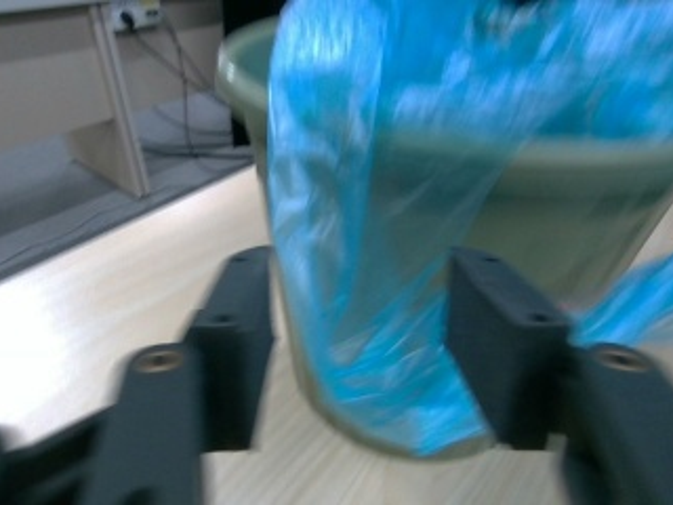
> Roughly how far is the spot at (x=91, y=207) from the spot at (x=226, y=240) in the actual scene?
Roughly 59 inches in a straight line.
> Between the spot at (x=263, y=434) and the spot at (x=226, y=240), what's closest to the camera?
The spot at (x=263, y=434) is the nearer one.
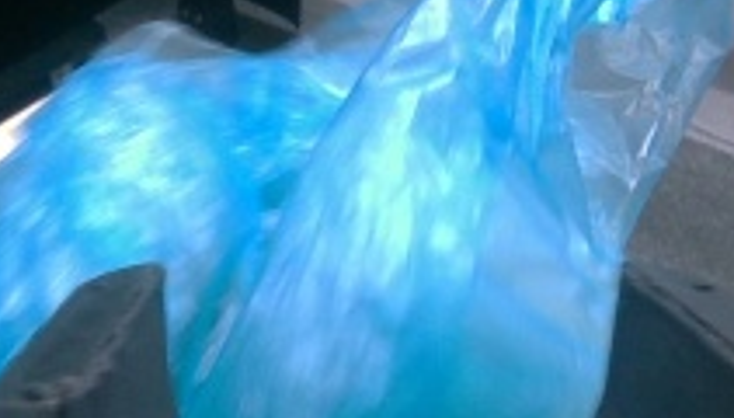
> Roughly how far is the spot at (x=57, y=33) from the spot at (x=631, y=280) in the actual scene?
Roughly 60 inches in a straight line.
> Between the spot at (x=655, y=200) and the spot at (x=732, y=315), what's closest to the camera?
The spot at (x=732, y=315) is the nearer one.
